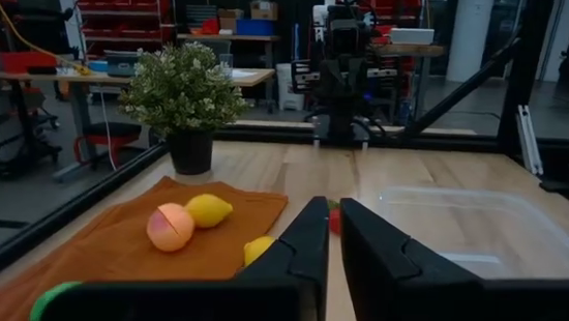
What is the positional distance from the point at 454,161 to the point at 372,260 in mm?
690

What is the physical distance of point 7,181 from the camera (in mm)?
2709

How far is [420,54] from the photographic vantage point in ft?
7.28

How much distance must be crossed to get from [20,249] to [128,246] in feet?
0.41

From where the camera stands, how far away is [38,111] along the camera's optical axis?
10.303 ft

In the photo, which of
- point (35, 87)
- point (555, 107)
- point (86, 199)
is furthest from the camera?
point (555, 107)

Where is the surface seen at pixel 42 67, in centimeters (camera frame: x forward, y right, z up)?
(256.9, -178.8, 68.7)

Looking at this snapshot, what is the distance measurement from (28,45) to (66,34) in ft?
1.67

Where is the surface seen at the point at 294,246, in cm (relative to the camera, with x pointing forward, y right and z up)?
(7.1, 0.2, -1.8)

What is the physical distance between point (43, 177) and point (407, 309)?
11.029ft

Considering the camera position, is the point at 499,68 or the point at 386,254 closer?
the point at 386,254

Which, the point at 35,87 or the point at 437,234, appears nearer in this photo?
the point at 437,234

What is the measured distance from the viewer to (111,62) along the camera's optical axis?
7.610 ft

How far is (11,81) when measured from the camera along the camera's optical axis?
2.71 meters

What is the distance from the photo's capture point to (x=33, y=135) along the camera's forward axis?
9.647 feet

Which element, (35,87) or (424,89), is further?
(35,87)

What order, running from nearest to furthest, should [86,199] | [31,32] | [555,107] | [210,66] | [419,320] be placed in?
[419,320]
[86,199]
[210,66]
[31,32]
[555,107]

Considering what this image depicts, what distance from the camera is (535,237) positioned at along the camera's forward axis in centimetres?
41.4

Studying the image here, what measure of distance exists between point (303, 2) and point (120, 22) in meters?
2.56

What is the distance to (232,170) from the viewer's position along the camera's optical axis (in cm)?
63.1

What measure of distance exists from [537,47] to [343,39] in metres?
0.39

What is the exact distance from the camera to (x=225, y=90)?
22.17 inches

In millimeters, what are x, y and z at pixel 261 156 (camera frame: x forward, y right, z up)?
(695, -47, 7)
